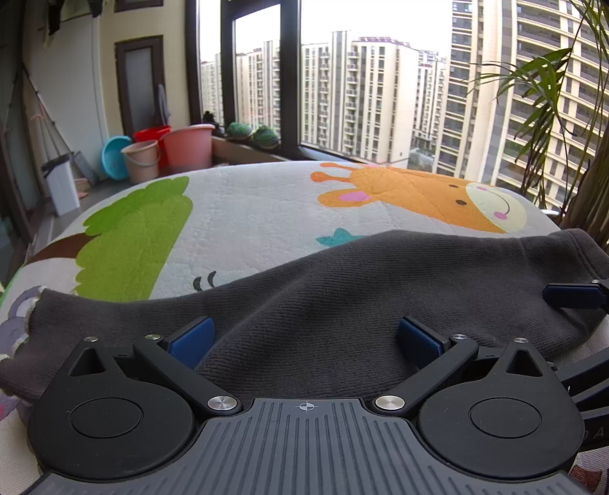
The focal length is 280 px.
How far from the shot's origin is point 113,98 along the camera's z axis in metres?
1.677

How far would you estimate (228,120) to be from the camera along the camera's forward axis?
1.827 meters

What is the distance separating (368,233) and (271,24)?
1.643 m

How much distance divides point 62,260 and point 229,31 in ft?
6.443

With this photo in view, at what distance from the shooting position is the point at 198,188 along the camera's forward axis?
0.318m

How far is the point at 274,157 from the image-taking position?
4.879 ft

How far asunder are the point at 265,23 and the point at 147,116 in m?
1.345

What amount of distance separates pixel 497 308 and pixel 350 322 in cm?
10.5

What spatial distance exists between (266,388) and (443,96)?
116.1cm

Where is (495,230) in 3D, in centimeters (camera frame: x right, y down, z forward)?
(20.6, -2.3, 26.4)

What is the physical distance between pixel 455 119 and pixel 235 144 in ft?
4.291

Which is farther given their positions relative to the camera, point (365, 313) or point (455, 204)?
point (455, 204)

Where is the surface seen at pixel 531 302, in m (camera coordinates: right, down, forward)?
(0.166, 0.038, 0.159)

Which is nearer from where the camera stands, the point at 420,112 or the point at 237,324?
the point at 237,324

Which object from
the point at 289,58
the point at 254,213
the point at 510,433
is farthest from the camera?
the point at 289,58

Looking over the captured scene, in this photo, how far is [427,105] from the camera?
37.81 inches

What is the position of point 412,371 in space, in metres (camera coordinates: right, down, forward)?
(0.049, 0.056, 0.118)

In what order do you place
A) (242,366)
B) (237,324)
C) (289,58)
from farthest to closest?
(289,58) > (237,324) > (242,366)

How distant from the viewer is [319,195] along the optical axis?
0.308m

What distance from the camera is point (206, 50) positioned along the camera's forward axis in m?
1.816

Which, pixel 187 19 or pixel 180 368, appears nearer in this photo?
pixel 180 368

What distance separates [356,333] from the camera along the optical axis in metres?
0.135

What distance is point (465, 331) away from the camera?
0.445 feet
